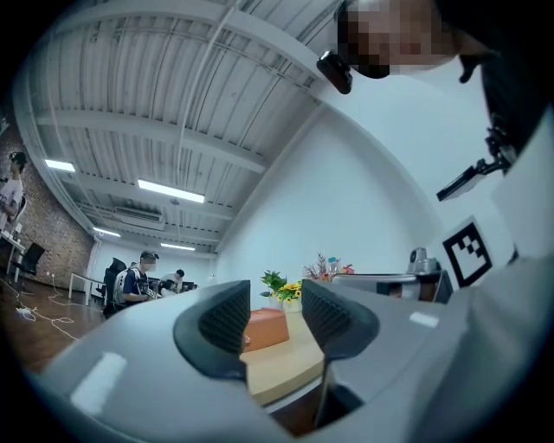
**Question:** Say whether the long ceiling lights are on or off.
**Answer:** Switched on

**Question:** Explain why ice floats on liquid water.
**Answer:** Ice floats because water expands as it freezes, making ice less dense than liquid water.

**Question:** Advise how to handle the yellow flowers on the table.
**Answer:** Gently, without crushing the petals

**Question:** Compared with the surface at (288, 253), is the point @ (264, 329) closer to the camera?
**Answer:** Yes

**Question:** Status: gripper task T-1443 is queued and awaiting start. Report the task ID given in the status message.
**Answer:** The task ID is T-1443.

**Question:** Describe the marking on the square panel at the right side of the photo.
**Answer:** It has a blocky black-and-white pattern like a fiducial marker.

